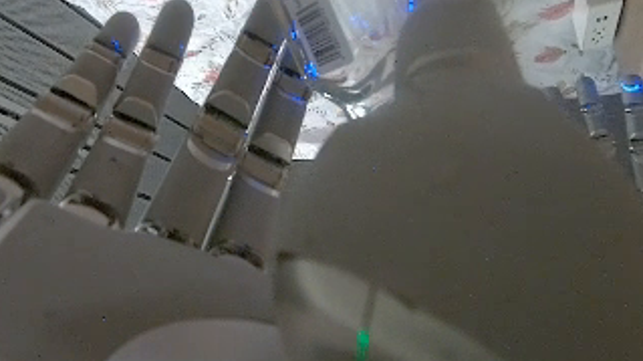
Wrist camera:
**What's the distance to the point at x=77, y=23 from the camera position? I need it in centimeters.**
156.3

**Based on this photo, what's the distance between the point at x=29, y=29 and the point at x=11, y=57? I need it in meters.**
0.135

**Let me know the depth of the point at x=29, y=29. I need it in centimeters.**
137.3

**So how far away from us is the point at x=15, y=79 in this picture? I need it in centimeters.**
131.1

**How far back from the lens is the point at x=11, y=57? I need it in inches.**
51.2

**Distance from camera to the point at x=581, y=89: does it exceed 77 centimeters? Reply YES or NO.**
NO

